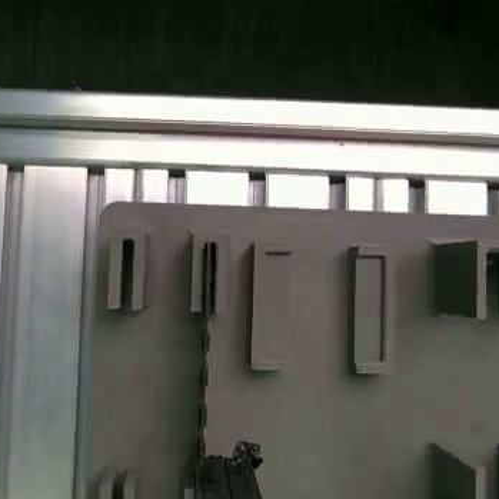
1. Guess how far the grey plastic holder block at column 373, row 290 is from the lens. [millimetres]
261 mm
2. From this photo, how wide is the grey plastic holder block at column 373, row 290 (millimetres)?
19 mm
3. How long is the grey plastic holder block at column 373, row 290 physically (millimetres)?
58 mm
